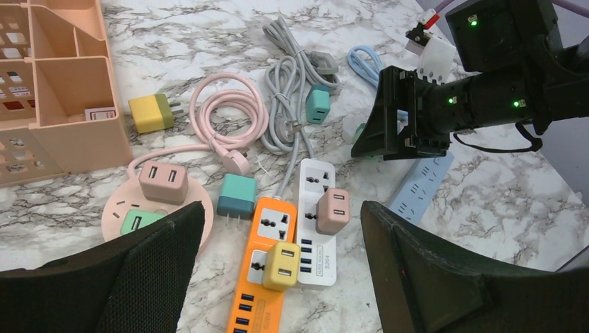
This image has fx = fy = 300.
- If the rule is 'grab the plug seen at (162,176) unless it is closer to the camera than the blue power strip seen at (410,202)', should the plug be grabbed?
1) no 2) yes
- 1
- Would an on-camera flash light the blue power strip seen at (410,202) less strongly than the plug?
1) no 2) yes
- 2
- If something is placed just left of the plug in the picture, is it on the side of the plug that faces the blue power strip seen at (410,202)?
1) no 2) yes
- 1
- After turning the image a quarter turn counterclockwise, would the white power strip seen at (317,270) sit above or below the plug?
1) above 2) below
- 1
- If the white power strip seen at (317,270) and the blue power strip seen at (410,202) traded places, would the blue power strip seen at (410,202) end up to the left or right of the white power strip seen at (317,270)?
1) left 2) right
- 1
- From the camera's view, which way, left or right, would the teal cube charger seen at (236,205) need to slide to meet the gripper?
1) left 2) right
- 2
